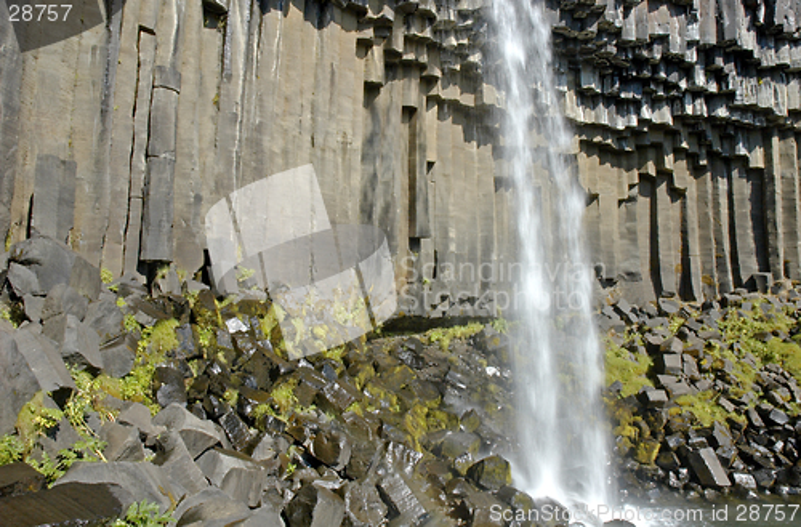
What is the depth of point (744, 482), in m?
9.484
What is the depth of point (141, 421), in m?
4.727
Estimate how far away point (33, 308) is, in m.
4.953
